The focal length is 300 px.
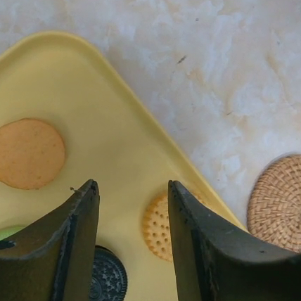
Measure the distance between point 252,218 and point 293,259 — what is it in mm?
219

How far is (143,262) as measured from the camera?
0.210m

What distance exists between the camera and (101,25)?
0.204 metres

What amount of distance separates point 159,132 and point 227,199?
0.081m

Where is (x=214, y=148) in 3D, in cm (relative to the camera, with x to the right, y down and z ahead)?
(4.8, -0.2, 23.6)

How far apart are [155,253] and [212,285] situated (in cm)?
15.2

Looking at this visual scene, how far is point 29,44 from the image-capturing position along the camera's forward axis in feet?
0.589

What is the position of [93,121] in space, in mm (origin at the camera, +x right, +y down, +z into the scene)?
(-38, -19, 199)

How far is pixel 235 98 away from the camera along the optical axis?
0.795ft

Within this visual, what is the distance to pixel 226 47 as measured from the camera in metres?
0.239

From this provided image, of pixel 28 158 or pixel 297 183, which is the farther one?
pixel 297 183

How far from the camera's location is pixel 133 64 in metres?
0.212

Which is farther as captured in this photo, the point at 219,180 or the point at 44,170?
the point at 219,180

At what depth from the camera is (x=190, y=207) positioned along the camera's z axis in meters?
0.105

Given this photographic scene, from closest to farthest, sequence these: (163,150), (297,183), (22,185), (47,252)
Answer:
(47,252) → (22,185) → (163,150) → (297,183)

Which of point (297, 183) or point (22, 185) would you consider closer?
point (22, 185)

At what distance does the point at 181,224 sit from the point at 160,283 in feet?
0.436

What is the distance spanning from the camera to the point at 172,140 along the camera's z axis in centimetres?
20.8

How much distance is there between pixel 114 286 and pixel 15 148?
0.104 metres

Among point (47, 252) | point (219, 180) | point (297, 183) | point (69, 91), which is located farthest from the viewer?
point (297, 183)

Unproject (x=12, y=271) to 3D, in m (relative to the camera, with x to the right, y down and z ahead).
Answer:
(-0.021, 0.018, 0.044)

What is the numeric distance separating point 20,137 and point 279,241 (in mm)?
214

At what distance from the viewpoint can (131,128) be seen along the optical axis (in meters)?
0.209
